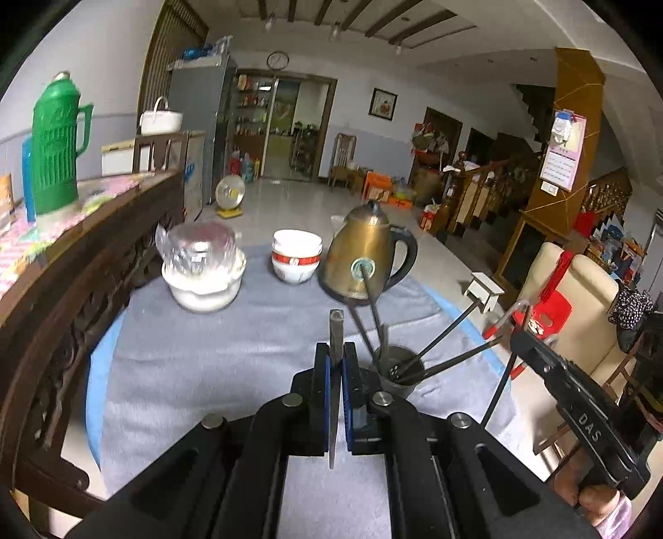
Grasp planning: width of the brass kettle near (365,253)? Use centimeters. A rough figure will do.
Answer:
22 centimeters
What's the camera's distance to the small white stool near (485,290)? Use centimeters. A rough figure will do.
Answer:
177 centimeters
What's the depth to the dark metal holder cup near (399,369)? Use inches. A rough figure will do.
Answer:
14 inches
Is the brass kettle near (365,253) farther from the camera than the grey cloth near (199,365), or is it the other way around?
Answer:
the brass kettle
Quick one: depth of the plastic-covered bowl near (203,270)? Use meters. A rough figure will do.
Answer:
0.41 meters
